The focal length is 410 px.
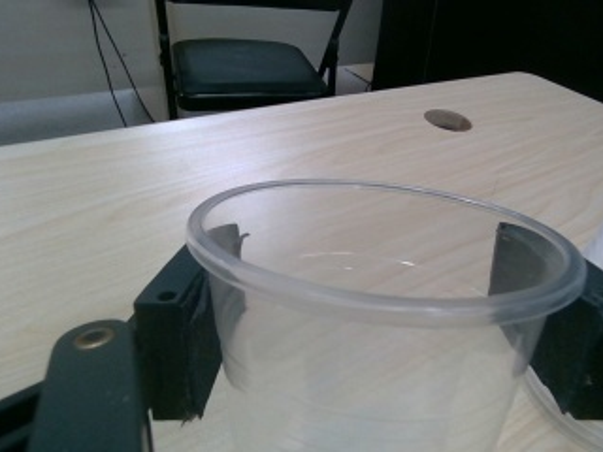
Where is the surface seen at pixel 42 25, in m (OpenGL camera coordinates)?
(-0.685, 0.533, -1.121)

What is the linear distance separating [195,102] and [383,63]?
71.5cm

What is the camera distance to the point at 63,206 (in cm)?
26.0

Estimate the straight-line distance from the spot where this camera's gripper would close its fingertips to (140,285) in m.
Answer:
0.145

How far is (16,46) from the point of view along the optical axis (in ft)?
3.691

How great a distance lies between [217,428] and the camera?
16.4 centimetres

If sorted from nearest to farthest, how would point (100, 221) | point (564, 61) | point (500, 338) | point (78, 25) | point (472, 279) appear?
point (500, 338) → point (472, 279) → point (100, 221) → point (564, 61) → point (78, 25)

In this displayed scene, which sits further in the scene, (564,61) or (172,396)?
(564,61)

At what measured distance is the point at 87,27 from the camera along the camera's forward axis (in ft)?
3.813

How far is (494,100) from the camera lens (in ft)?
1.518

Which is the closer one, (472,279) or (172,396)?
(172,396)

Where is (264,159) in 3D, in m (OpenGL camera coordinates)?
(-0.028, 0.052, -0.319)

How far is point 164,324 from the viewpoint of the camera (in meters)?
0.071

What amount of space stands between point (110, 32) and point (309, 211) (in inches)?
52.08

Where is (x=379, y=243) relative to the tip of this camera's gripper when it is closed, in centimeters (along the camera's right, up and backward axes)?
(0.8, 0.2, -1.6)

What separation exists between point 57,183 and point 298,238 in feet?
0.734

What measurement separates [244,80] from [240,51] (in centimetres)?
20.3

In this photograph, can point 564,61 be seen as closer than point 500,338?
No

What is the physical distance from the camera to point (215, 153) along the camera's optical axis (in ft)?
1.048

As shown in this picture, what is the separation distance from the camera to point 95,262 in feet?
0.740

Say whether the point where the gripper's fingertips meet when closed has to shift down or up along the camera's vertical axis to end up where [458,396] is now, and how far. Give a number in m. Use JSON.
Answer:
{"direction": "down", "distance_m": 0.019}

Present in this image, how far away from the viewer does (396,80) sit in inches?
56.31

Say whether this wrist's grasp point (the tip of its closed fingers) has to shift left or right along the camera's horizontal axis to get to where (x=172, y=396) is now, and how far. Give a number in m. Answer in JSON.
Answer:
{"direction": "left", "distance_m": 0.040}

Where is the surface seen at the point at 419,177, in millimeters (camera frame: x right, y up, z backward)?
(93, 38, -318)

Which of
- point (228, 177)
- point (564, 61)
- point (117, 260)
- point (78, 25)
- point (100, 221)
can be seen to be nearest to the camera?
point (117, 260)

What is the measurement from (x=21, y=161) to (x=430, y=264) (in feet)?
0.965

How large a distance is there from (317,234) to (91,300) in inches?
5.50
